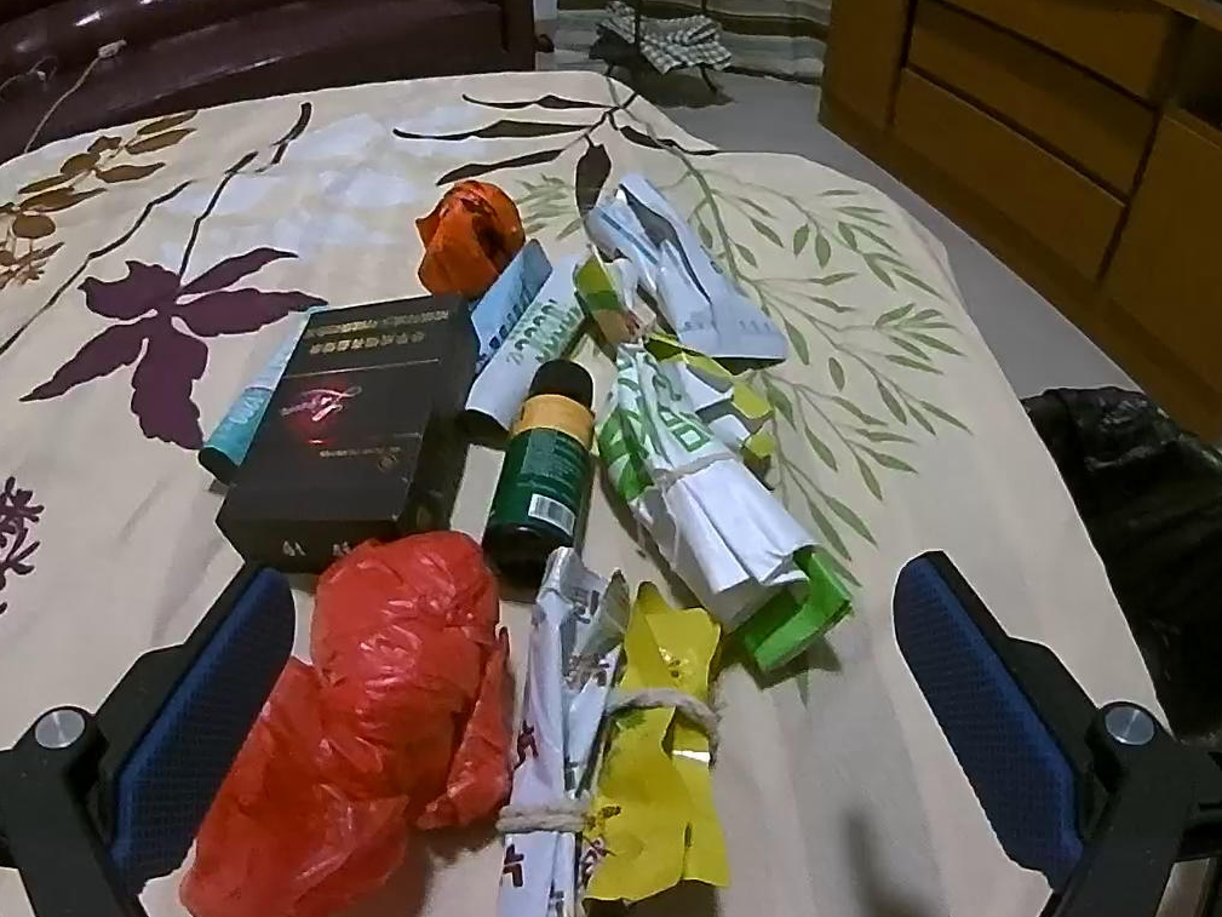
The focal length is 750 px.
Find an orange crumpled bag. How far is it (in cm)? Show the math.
Pixel: (469, 233)
Opposite edges: (431, 210), (501, 272)
Apparent span = sqrt((501 - 431)^2 + (272 - 210)^2) = 94 px
Real span: about 3.6 cm
Depth = focal length * real span / apparent span = 750 * 3.6 / 94 = 28.7 cm
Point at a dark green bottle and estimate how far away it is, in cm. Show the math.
Pixel: (545, 471)
Opposite edges: (502, 465), (592, 484)
Apparent span = sqrt((592 - 502)^2 + (484 - 465)^2) = 92 px
Real span: about 2.5 cm
Depth = focal length * real span / apparent span = 750 * 2.5 / 92 = 20.4 cm
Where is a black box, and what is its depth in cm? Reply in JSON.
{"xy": [351, 433], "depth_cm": 19.4}
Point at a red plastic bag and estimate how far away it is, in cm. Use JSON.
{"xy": [363, 738], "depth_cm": 11.9}
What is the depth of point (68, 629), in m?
0.165
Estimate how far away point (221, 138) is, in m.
0.469
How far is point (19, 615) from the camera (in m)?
0.165
